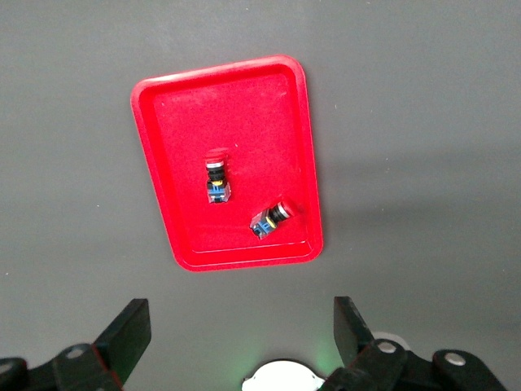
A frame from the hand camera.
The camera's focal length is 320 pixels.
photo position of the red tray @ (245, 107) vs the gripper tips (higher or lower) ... higher
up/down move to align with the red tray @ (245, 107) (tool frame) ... up by 0.175 meters
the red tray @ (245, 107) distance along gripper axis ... 0.344 meters
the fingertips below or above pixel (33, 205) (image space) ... below
